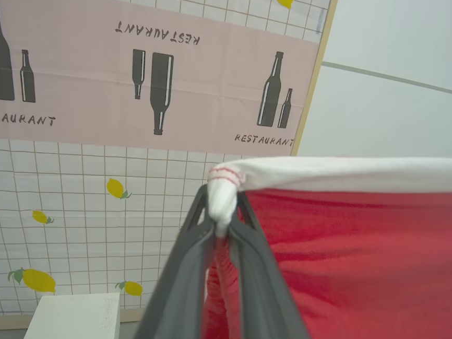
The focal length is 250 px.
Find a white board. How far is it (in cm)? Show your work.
Pixel: (71, 338)
Edges: (26, 331), (118, 331)
Span in pixels = 118 - 26 = 92 px
Real span ≈ 22.8 cm
Depth = focal length × real span / span in pixels = 250 × 22.8 / 92 = 62.0 cm
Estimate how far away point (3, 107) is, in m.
0.506
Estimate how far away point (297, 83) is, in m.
0.649
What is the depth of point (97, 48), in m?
0.508
